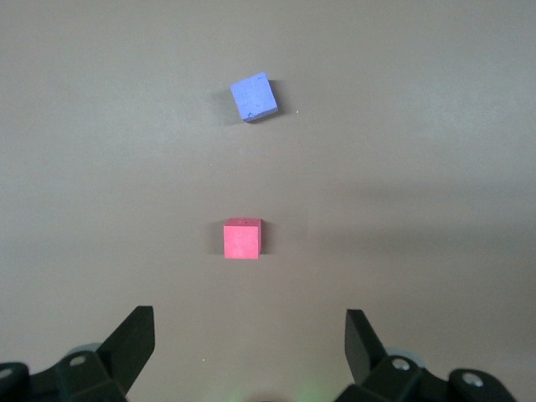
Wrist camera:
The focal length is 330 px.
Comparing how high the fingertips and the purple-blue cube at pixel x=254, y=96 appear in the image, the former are lower.
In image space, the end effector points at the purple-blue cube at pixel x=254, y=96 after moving up.
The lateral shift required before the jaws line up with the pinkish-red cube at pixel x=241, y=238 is 4 cm left.
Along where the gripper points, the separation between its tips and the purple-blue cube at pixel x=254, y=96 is 37 cm.
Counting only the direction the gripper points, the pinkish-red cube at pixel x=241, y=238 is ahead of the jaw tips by 40 cm.
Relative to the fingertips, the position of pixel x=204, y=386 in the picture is lower.
